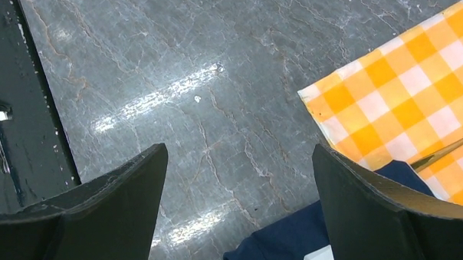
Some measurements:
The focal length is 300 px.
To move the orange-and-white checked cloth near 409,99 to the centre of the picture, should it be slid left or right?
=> left
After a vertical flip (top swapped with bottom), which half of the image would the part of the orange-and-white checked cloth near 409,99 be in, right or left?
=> right
